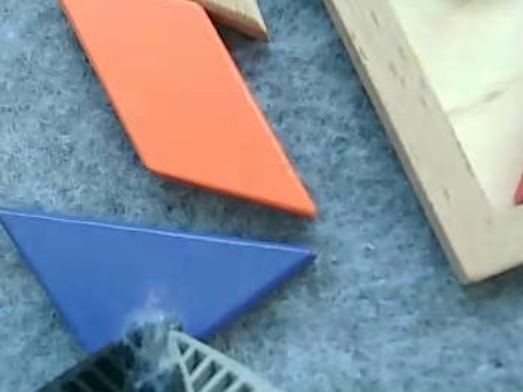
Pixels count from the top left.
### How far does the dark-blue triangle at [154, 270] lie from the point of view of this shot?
13.1 cm

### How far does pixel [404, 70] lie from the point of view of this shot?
13.3 cm

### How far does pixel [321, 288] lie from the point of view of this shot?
13.7 cm

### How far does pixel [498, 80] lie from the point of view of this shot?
13.7 cm

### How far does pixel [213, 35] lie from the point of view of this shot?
13.7 cm

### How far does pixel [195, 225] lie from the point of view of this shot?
14.1 cm

